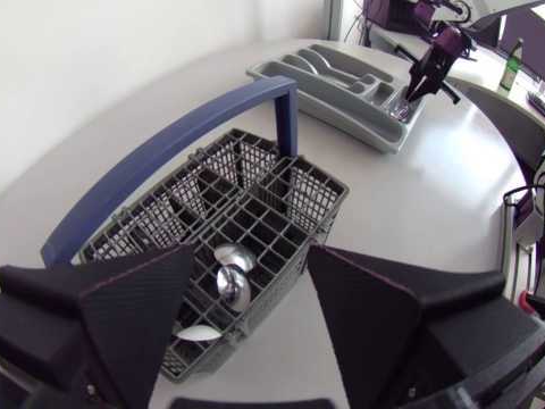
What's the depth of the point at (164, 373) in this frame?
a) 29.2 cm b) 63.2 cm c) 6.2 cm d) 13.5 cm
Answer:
d
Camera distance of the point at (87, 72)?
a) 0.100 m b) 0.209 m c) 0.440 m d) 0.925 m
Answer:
c
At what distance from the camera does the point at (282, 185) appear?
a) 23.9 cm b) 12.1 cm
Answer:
a
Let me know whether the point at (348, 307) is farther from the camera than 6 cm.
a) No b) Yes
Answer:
b
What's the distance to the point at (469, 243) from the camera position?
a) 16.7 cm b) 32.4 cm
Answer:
b
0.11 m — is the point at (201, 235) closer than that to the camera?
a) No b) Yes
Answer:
a
